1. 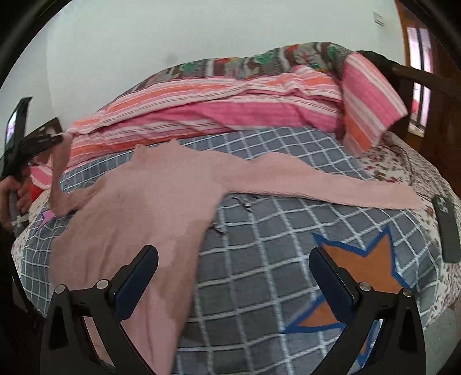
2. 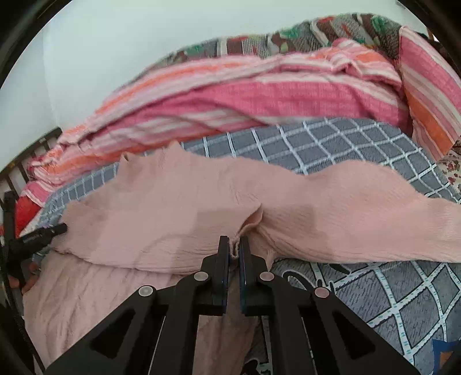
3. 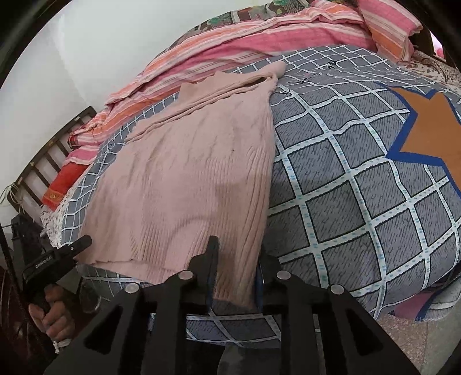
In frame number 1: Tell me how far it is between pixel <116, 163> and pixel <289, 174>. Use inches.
~19 inches.

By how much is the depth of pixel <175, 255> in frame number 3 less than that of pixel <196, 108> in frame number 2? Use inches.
7 inches.

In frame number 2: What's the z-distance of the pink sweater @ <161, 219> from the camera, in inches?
~7 inches.

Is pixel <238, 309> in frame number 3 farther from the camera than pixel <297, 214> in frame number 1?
No.

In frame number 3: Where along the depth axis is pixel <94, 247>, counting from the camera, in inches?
~8 inches.

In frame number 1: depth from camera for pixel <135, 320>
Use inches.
~6 inches.

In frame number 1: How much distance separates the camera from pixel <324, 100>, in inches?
~17 inches.

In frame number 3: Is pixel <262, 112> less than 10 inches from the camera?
Yes.

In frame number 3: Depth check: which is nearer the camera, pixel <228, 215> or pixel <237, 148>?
Pixel <228, 215>.

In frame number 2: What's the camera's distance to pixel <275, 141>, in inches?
~10 inches.

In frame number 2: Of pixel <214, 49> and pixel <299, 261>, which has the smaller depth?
Pixel <299, 261>.

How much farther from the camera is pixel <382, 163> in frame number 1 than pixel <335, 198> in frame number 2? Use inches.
8 inches.

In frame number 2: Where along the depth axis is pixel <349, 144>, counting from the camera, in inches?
~8 inches.

